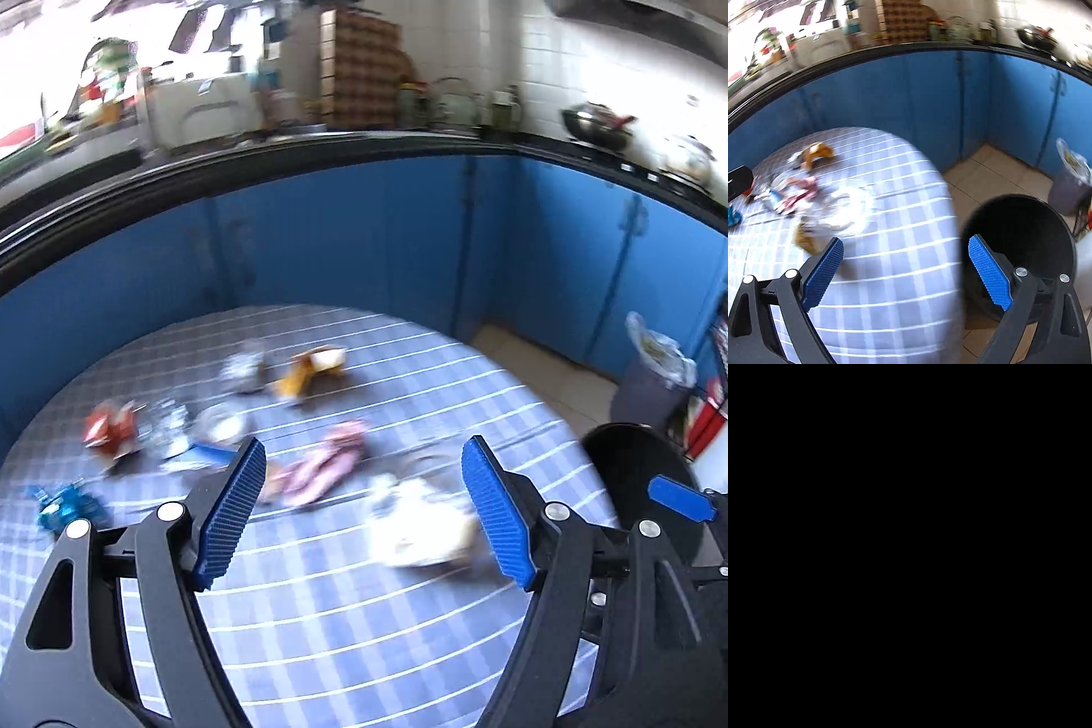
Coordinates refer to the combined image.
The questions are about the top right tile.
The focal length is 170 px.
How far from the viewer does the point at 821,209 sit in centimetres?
21.3

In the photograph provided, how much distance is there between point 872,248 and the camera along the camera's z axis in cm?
16.7

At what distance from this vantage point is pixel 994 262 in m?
0.076

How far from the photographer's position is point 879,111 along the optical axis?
1.907ft

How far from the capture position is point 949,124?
88.3 cm

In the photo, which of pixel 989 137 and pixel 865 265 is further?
pixel 989 137

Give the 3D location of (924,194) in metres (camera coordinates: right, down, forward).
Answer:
(0.018, 0.015, 0.209)

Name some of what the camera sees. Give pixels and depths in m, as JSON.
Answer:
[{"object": "black bin", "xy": [1017, 240], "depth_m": 0.324}]

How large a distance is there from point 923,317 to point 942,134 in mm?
868

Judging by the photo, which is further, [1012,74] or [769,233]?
[1012,74]

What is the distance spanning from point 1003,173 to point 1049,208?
914 mm

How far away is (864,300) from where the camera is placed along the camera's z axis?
0.127m

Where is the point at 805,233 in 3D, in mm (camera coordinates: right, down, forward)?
(-94, 45, 128)

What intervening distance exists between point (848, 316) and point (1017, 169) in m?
1.278

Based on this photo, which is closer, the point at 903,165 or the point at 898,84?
the point at 903,165

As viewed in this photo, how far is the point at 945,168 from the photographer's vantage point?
1.080 m

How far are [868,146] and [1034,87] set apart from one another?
1043 mm

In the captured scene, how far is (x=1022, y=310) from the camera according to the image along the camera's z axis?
0.040m
